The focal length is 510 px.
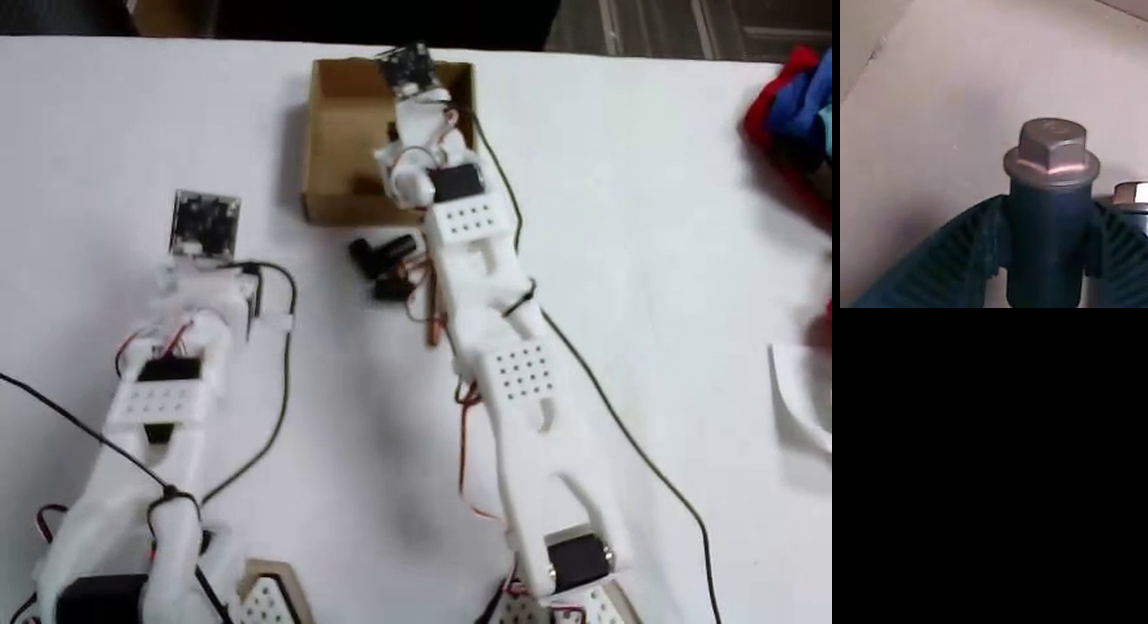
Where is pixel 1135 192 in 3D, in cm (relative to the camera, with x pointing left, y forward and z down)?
(-4.1, 14.5, 1.2)

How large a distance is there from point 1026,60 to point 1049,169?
0.268 feet

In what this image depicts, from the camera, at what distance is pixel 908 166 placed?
0.568 feet

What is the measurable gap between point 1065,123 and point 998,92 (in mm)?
66

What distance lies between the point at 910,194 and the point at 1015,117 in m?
0.043

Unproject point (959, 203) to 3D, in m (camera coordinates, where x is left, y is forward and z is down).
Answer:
(0.011, 0.167, 0.016)

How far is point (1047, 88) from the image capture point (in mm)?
183

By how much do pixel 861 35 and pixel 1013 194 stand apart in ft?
0.303

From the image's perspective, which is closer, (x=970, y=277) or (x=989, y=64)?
(x=970, y=277)

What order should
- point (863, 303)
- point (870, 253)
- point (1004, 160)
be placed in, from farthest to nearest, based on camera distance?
point (870, 253) > point (1004, 160) > point (863, 303)

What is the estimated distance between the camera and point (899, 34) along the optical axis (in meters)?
0.194

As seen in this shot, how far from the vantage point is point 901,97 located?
0.184m

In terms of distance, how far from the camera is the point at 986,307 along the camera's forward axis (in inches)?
6.13

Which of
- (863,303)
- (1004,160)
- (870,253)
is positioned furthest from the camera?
(870,253)

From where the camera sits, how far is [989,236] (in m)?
0.117

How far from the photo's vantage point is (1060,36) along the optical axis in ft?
0.626

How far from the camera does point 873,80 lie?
18.7 cm

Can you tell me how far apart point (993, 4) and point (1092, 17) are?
0.127 ft

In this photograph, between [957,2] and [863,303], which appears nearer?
[863,303]

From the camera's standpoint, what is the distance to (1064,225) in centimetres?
12.0

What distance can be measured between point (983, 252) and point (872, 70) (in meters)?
0.101

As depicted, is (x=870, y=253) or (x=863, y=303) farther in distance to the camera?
(x=870, y=253)

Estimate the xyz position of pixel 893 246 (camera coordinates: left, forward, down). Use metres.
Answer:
(0.030, 0.163, 0.028)
